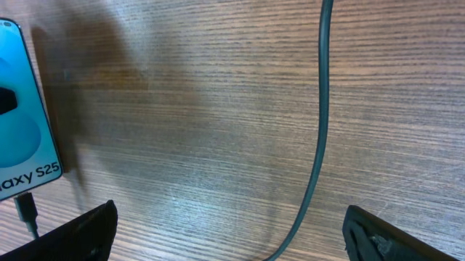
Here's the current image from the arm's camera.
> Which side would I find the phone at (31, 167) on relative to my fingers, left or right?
Left
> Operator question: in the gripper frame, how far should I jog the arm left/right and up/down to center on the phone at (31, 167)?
Left: 17.0 cm, down: 4.1 cm
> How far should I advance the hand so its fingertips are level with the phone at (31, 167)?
9.5 cm
